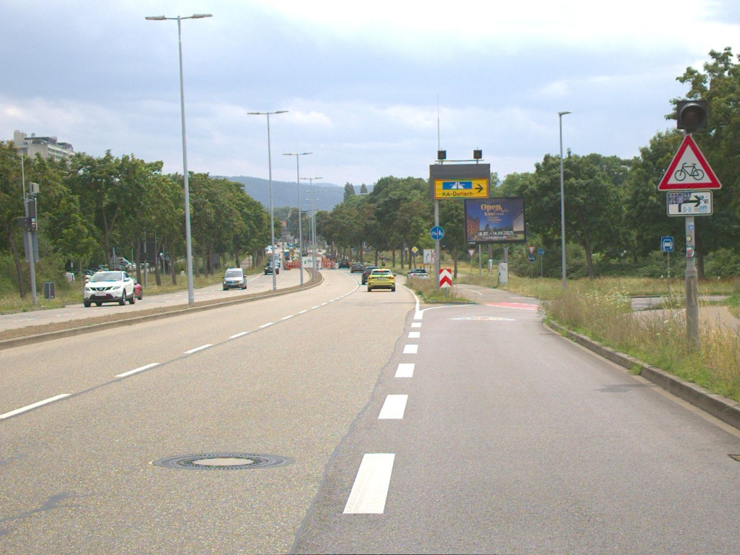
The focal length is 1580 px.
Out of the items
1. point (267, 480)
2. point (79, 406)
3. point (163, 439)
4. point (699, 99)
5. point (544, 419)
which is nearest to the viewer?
point (267, 480)

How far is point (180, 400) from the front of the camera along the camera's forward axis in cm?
1786

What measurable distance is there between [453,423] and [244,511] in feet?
19.2

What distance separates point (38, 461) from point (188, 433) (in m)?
2.27

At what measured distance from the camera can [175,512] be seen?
9706 millimetres

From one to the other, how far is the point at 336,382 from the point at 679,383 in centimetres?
436

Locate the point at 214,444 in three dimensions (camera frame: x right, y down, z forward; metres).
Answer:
(-1.31, 1.40, 13.39)

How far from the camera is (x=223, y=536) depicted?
348 inches

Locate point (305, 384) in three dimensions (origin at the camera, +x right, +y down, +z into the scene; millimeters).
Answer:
(-826, 1361, 20239)

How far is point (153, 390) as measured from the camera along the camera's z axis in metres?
19.3

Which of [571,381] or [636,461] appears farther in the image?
[571,381]

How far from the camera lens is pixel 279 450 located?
42.3 feet

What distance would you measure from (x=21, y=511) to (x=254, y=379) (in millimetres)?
11456

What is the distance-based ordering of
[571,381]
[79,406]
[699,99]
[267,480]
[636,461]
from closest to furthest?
[267,480] → [636,461] → [79,406] → [571,381] → [699,99]

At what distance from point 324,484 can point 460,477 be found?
1030 mm

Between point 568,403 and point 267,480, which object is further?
point 568,403

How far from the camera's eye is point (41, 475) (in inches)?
449

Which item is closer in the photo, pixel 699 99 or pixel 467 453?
pixel 467 453

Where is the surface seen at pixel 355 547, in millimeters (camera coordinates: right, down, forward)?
(-79, 1446, 8547)

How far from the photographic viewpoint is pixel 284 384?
20287 millimetres

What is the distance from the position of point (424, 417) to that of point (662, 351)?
354 inches

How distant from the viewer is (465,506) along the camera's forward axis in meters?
9.88

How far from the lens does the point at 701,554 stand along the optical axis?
837cm
